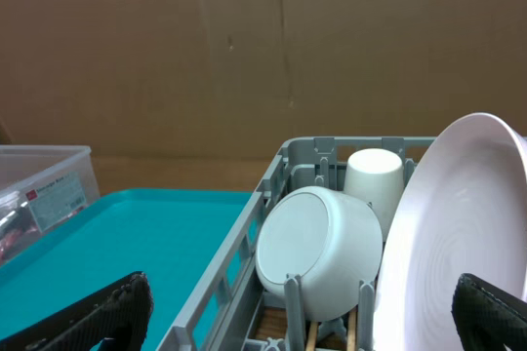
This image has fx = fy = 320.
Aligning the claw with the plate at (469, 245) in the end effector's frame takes 11.3 centimetres to the right and 6.0 centimetres down.
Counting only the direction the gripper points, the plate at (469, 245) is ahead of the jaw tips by 10.1 centimetres.
